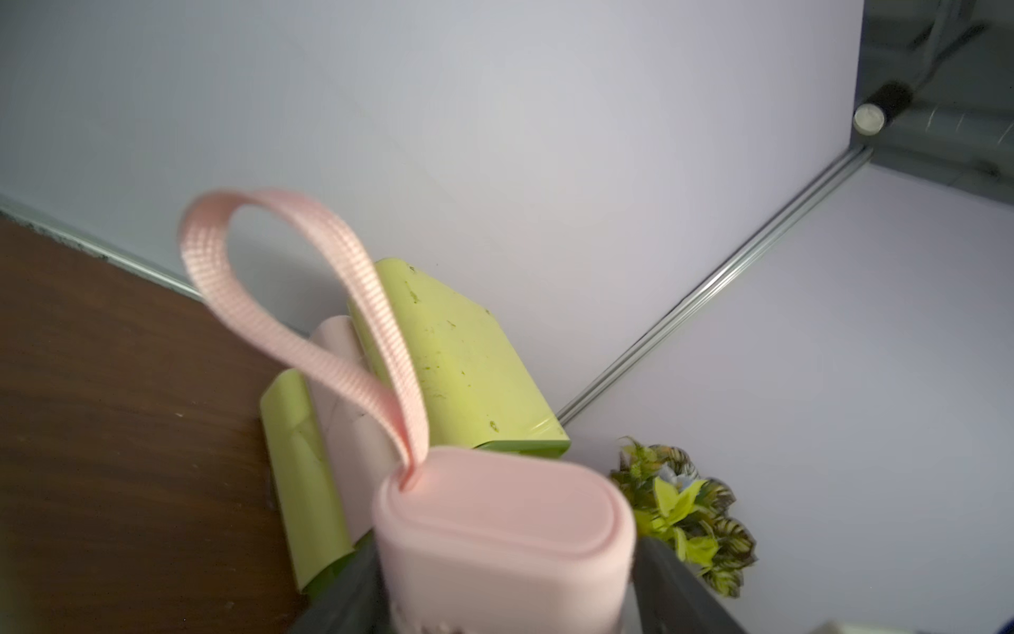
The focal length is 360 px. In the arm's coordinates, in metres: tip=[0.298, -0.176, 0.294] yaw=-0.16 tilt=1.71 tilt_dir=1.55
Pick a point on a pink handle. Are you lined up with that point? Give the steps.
Pink handle: at (396, 408)
Spot straight below the gripper: below the picture
Gap right in the picture: about -0.046 m
Gap up in the picture: about -0.010 m (measured parallel to the ground, though from here the point appears above the landing spot)
Picture right, in the arm's axes = (cos(yaw), sin(yaw)) = (cos(-0.16), sin(-0.16)) = (0.987, -0.159)
Picture up, in the arm's axes = (-sin(yaw), cos(yaw)) = (0.159, 0.987)
Move = gap right * picture right + gap up * picture up = -0.046 * (0.987, -0.159) + (-0.010) * (0.159, 0.987) = (-0.047, -0.003) m
Goal = tip + move = (0.298, -0.176) + (-0.047, -0.003) = (0.251, -0.179) m
Length of the move = sqrt((-0.047)^2 + (-0.003)^2) = 0.047 m
Lined up (within 0.02 m)? 0.047 >= 0.02, so no
